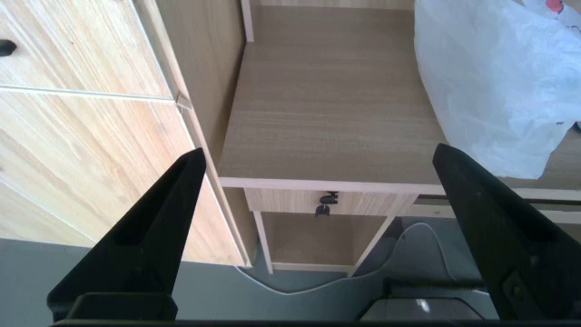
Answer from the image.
how far is the point at (554, 54) from the key at (323, 208) in real life
(in inches)
13.2 in
The key at (323, 208) is how far from the camera in inches?
19.1 in
How far is the bag at (499, 82) from me, looking through this camera in inches?
13.7 in
